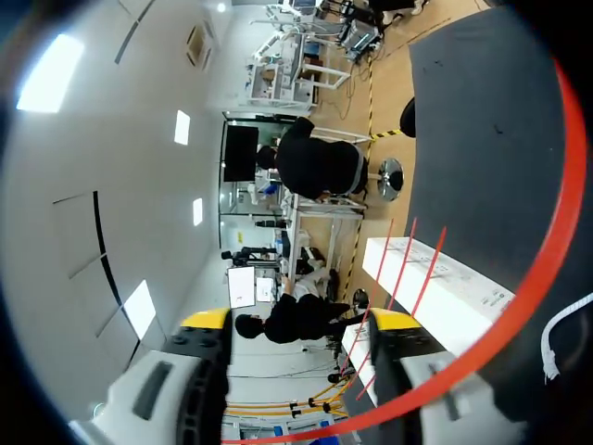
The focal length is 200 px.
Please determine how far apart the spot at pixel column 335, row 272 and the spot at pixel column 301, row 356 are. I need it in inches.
53.7 in
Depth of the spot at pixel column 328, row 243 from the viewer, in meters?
3.050 m
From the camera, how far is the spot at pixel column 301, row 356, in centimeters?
239.1 cm
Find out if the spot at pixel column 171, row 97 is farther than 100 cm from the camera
yes
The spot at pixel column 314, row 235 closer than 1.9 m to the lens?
no
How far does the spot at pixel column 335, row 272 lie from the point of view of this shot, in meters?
2.639 m
